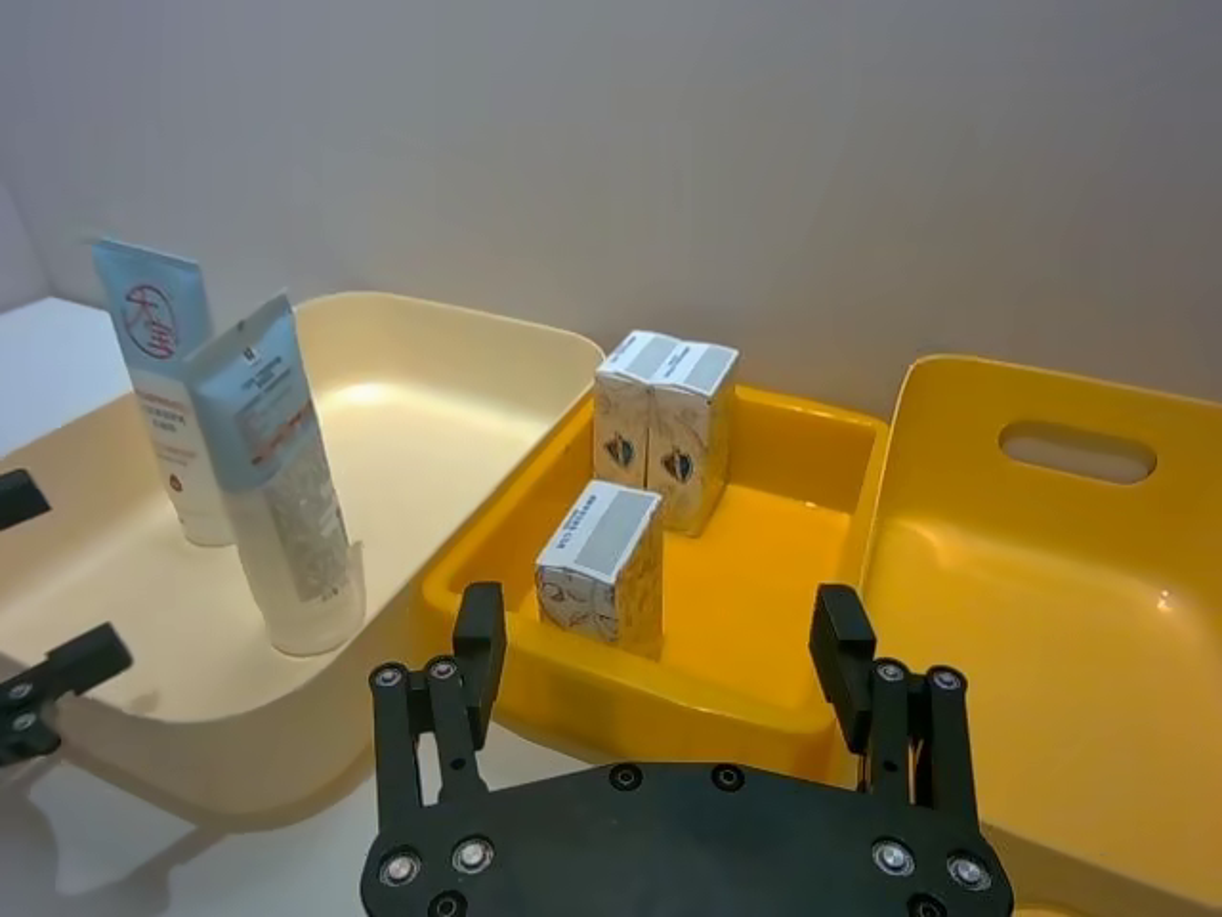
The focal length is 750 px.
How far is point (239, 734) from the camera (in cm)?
26.9
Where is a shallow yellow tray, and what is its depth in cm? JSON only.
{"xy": [829, 453], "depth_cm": 46.9}
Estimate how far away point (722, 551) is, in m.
0.456
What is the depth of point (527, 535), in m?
0.404
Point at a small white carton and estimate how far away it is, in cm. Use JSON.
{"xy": [600, 564], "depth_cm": 29.4}
